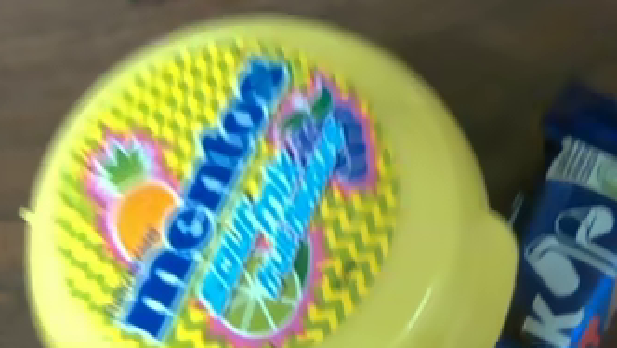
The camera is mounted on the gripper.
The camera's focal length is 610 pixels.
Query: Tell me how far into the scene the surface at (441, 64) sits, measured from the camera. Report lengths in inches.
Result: 6.9 inches.
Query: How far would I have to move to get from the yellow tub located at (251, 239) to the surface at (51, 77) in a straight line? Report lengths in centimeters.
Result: 15.4 centimeters.
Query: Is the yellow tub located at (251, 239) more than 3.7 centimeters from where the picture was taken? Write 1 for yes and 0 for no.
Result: 1
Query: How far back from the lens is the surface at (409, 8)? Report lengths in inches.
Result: 7.2 inches.
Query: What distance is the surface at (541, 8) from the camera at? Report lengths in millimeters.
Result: 178 millimeters.
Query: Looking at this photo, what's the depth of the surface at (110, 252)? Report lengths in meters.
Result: 0.063 meters.
